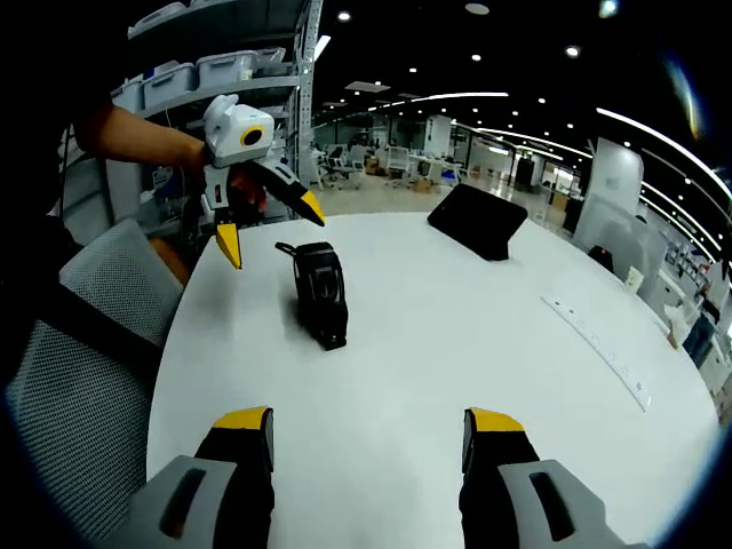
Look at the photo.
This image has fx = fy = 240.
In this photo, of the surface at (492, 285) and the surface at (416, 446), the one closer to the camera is the surface at (416, 446).
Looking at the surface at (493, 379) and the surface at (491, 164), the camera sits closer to the surface at (493, 379).
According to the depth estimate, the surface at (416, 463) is 15 cm from the camera.
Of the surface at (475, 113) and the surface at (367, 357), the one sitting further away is the surface at (475, 113).
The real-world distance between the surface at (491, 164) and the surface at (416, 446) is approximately 606 cm.
